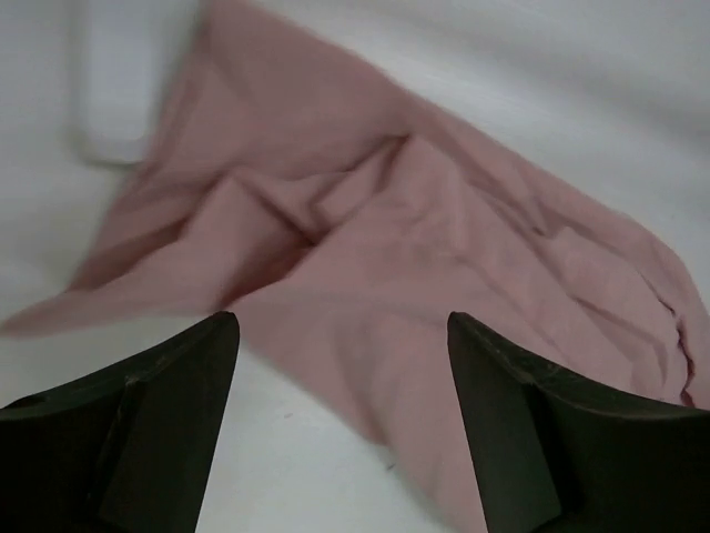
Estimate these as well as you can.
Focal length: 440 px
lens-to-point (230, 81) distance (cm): 21.5
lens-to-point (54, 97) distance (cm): 19.9
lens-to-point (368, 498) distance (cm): 30.8
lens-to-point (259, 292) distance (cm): 23.0
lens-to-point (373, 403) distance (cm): 27.9
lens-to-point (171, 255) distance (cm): 21.3
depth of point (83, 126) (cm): 20.4
